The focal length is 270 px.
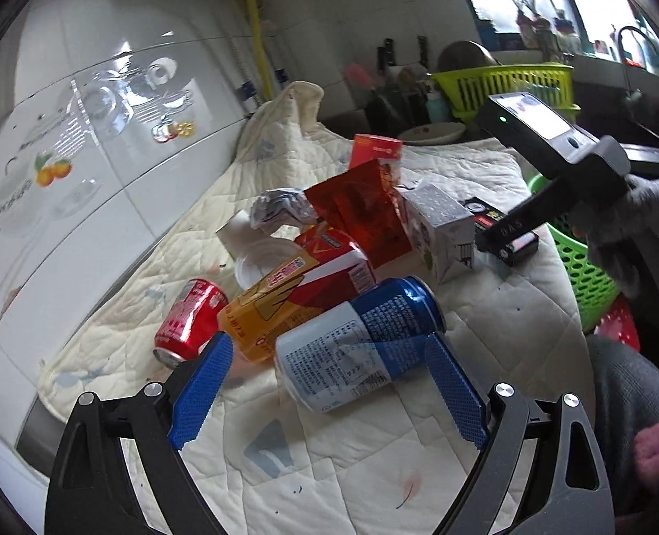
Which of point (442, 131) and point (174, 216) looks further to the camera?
point (442, 131)

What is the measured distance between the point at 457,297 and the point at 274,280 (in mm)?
165

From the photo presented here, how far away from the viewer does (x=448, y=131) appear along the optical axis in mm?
595

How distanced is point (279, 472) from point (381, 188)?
0.913ft

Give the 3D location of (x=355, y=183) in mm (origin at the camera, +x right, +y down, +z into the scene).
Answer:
(27, -88, 269)

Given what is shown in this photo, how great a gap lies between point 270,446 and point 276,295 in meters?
0.13

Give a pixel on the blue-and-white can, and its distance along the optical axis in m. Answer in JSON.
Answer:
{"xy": [357, 341], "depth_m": 0.158}

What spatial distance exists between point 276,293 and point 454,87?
0.66 m

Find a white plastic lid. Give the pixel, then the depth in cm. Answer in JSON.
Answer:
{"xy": [257, 263], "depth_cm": 33.9}

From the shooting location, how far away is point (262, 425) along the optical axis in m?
0.19

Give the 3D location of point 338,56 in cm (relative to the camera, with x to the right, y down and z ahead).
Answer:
(2.9, -65.6, 64.1)

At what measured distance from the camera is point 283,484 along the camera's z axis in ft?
0.47

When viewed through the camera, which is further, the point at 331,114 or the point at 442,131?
the point at 331,114

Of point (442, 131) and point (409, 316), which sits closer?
point (409, 316)

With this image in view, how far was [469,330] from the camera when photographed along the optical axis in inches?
7.53

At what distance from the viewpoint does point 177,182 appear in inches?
16.00

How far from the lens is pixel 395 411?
16.5 cm

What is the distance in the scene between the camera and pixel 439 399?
0.523 ft

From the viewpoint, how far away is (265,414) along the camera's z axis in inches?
7.82
